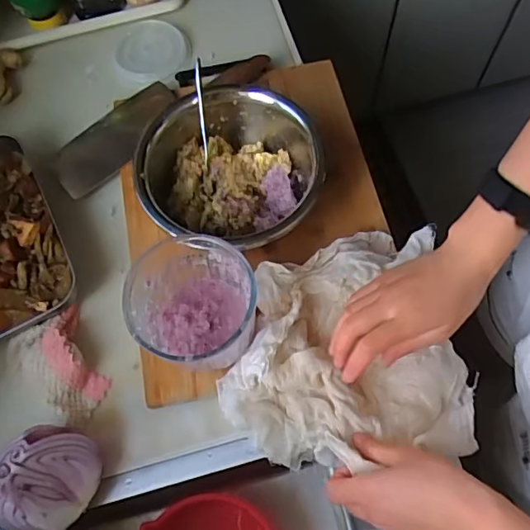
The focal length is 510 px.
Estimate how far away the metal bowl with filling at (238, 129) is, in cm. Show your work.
Endpoints: (132, 166), (324, 165)
True size ≈ 21.5 cm
Apparent size = √((324 - 132)² + (166 - 165)²) = 192 px
Distance = focal length × true size / apparent size = 510 × 21.5 / 192 = 57.1 cm
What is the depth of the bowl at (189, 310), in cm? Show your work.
Endpoints: (122, 302), (256, 302)
True size ≈ 13.0 cm
Apparent size = 256 - 122 = 134 px
Distance = focal length × true size / apparent size = 510 × 13.0 / 134 = 49.5 cm
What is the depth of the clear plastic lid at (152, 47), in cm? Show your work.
Endpoints: (116, 50), (189, 50)
True size ≈ 10.5 cm
Apparent size = 189 - 116 = 73 px
Distance = focal length × true size / apparent size = 510 × 10.5 / 73 = 73.4 cm
